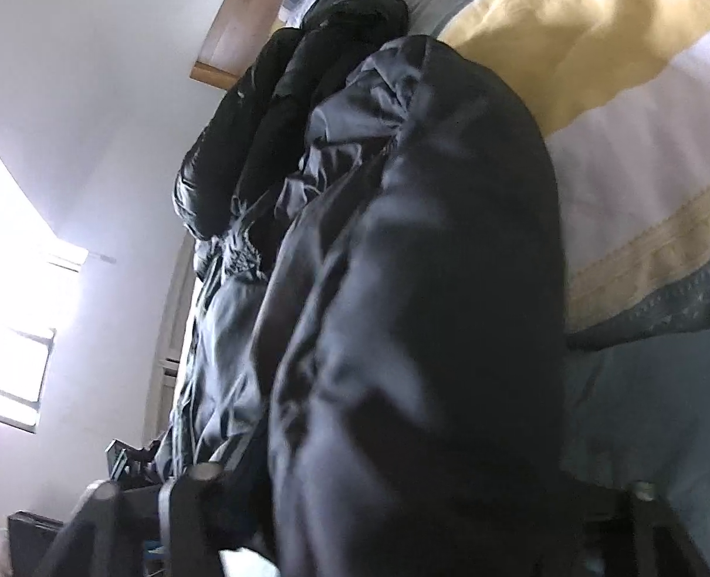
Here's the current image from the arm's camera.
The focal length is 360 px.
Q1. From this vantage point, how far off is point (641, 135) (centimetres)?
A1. 9

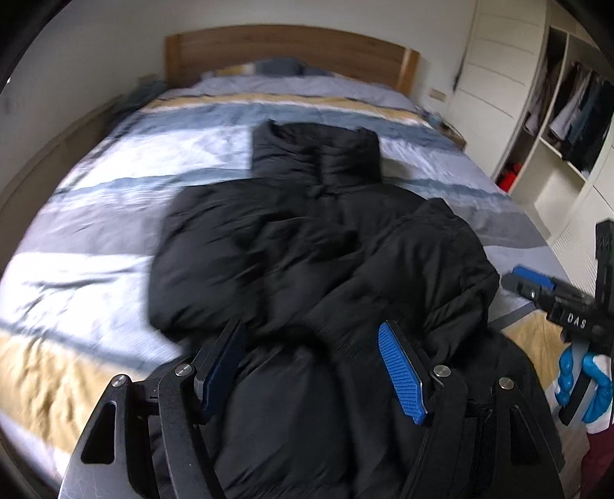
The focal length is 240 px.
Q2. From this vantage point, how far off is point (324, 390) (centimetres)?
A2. 19

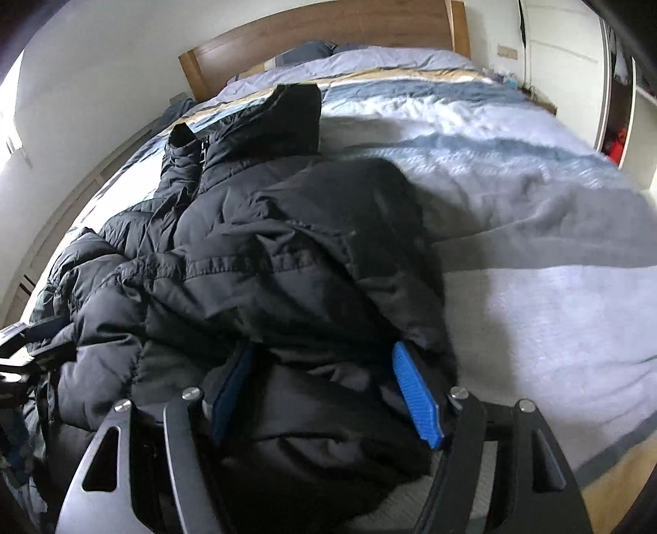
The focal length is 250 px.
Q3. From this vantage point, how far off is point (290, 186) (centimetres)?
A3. 15

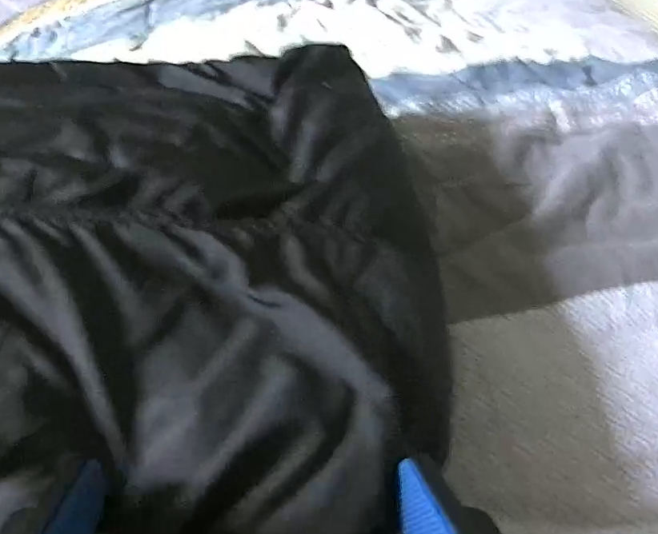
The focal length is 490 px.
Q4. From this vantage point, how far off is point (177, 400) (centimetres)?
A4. 13

